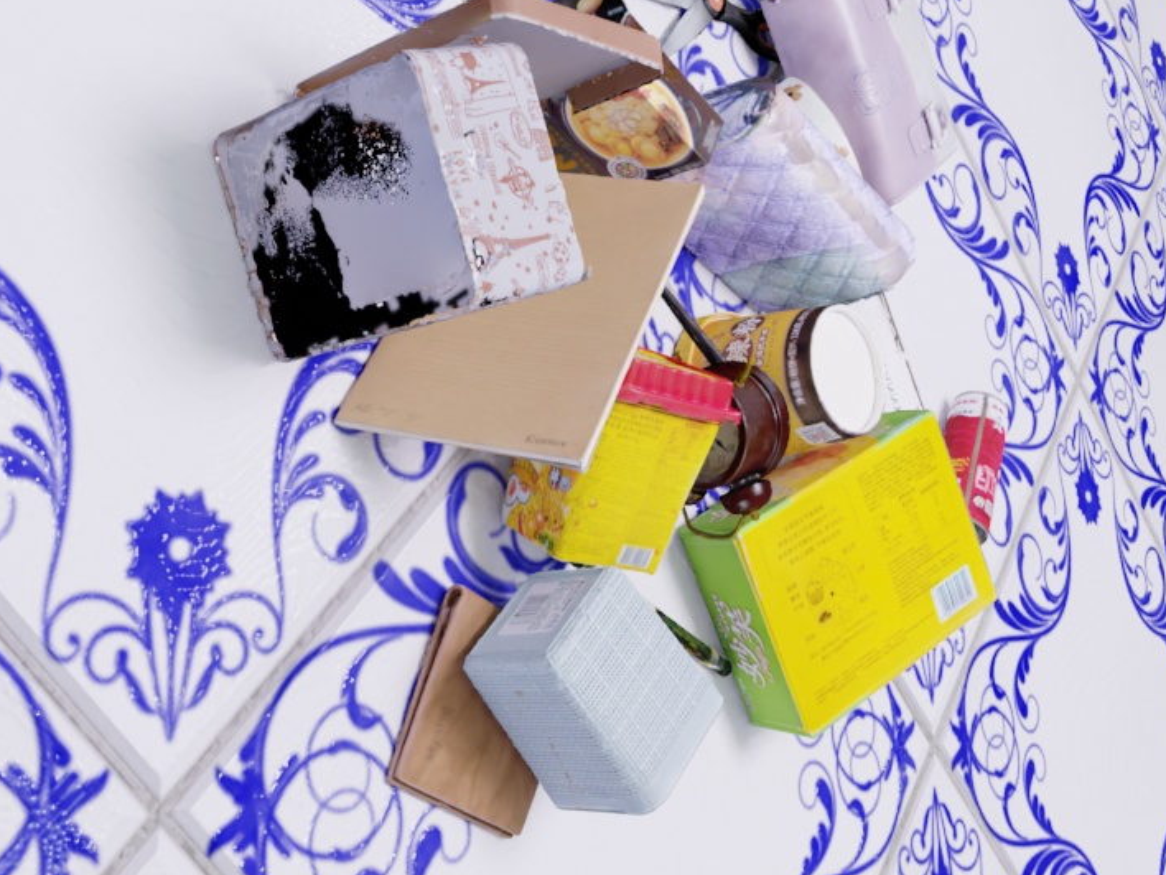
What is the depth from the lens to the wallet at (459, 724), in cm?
85.9
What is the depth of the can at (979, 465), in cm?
131.3
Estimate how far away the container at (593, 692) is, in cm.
85.0
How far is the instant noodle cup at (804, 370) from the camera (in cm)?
106.6
